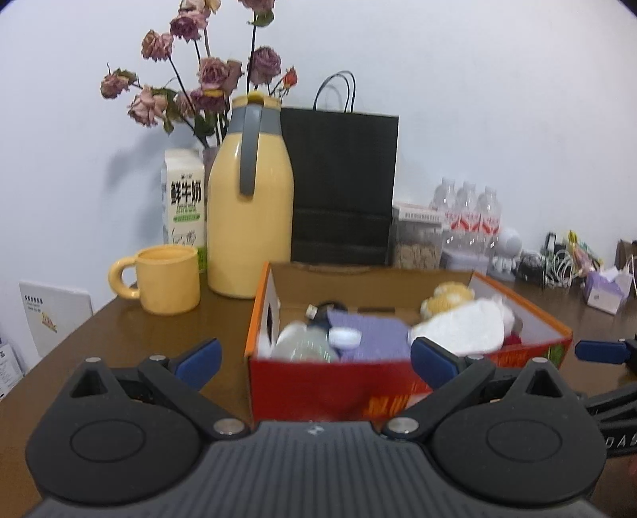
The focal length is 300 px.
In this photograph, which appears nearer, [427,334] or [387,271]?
[427,334]

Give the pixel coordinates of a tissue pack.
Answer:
[607,289]

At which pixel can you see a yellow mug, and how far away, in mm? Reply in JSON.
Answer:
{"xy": [167, 279], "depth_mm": 356}

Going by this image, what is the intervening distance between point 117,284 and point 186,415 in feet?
1.30

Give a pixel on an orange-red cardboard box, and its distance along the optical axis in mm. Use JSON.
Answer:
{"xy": [319, 383], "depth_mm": 193}

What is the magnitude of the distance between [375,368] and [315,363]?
4.2 cm

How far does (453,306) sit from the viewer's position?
32.3 centimetres

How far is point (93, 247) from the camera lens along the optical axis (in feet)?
2.20

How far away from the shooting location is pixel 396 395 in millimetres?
203

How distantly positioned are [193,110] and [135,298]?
0.37 meters

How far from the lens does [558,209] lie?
0.68 m

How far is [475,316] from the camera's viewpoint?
0.916 ft

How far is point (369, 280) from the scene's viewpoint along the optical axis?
416 mm

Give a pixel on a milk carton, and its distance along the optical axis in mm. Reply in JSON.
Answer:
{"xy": [183, 203], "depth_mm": 486}

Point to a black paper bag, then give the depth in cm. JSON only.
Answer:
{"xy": [342, 187], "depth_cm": 55.0}

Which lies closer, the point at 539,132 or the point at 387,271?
the point at 387,271

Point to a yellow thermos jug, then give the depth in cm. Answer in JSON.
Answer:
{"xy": [251, 207], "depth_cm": 40.7}

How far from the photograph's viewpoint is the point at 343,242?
22.60 inches

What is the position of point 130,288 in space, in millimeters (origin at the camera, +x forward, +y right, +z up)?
(379, -276, -33)

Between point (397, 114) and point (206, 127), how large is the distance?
0.42 meters

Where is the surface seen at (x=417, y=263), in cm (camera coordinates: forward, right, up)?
(57.3, 20.2, 0.7)

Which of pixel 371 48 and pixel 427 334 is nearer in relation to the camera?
pixel 427 334

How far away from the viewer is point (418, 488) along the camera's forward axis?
40 mm
